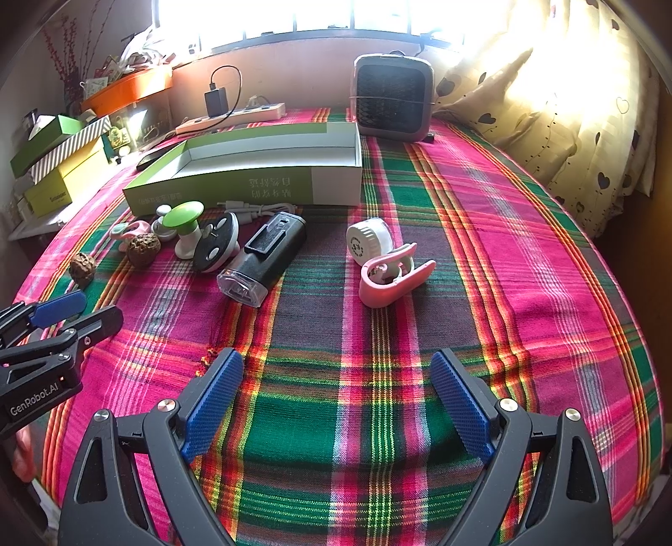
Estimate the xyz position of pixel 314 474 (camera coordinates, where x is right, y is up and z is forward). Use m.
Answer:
(-0.008, -0.077, 0.082)

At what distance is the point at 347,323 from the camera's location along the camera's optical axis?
13.3 cm

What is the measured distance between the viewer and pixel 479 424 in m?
0.062

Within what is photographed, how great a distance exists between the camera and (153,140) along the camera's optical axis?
0.495 metres

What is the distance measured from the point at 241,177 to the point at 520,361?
0.748ft

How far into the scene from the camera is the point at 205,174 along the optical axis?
182 millimetres

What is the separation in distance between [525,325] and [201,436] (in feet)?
0.568

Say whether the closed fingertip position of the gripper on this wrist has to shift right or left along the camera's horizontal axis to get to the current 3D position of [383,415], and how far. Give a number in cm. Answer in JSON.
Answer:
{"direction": "right", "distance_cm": 2.0}

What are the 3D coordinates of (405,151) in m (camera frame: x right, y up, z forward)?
(0.094, 0.170, 0.299)

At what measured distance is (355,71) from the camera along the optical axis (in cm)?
26.9

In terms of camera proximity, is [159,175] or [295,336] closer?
[295,336]

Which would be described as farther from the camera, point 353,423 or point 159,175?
point 159,175

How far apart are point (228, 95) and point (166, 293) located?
0.656 meters

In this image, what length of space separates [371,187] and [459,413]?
20.1cm

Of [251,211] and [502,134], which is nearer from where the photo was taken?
[251,211]

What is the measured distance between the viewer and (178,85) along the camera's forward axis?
0.476m

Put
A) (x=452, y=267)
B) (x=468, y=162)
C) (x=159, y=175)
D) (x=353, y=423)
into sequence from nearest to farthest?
(x=353, y=423)
(x=452, y=267)
(x=159, y=175)
(x=468, y=162)

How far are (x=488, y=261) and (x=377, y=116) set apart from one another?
26.2 cm

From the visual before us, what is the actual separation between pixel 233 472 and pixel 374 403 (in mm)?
70

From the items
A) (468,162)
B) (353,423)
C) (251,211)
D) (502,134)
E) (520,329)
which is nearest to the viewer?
(353,423)

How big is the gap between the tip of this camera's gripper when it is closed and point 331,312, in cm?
2.2

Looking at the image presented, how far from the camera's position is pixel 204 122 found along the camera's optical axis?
17.06 inches

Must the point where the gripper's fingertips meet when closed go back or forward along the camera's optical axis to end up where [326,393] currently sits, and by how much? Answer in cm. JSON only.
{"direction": "back", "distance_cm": 2.1}

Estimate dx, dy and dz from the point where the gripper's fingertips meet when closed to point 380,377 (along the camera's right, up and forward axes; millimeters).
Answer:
(20, -8, -17)

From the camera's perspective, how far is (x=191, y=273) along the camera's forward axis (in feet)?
0.519

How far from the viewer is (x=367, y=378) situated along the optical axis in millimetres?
112

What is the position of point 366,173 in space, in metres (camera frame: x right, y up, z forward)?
(0.033, 0.112, 0.250)
